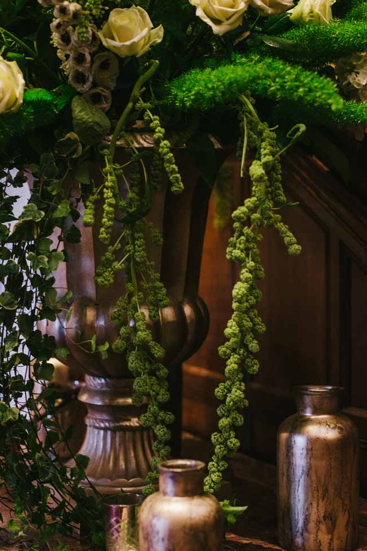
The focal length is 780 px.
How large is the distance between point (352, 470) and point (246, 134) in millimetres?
478

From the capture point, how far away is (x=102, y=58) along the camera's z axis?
1.05 metres

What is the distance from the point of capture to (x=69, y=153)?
3.50 feet

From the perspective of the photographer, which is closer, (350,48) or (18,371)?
(350,48)

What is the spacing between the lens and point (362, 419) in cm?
134

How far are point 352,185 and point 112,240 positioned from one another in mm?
429

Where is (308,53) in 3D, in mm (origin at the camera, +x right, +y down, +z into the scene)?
(173, -308, 1096)

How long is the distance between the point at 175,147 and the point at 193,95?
0.33 feet

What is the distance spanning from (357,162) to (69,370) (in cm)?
71

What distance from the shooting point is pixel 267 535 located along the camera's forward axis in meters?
1.18

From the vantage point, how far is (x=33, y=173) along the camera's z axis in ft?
3.52

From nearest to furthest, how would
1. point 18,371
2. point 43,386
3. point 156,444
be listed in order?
point 156,444, point 43,386, point 18,371

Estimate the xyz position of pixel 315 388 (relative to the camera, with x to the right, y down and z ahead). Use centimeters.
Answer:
(19, 16, 110)

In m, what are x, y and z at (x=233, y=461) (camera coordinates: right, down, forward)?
(0.10, 0.39, 1.63)

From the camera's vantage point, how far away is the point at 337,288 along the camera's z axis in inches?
54.5

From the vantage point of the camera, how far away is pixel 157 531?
0.86 metres

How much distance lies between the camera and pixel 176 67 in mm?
1132

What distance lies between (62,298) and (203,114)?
0.33m

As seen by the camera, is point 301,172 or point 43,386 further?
point 301,172

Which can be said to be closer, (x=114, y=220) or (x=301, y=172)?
(x=114, y=220)

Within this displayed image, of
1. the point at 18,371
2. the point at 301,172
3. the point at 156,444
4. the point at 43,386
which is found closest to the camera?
the point at 156,444

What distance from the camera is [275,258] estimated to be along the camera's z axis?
1544mm

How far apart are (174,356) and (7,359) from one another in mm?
263
